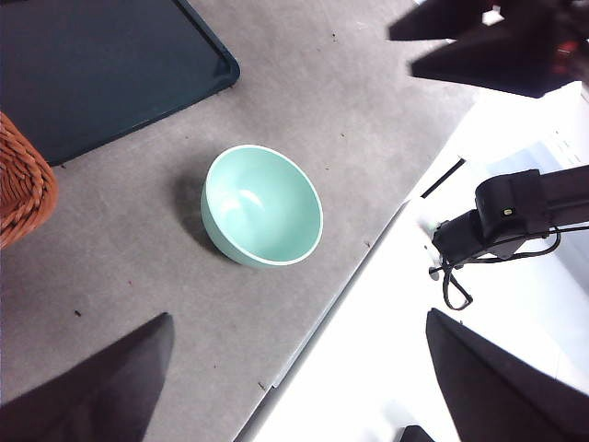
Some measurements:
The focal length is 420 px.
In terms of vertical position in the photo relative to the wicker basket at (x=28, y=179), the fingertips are further down.
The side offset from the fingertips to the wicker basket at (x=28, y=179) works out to 7.1 inches to the left.
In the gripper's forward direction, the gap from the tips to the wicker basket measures 6.3 inches.
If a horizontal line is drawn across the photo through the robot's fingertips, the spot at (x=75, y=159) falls above it.
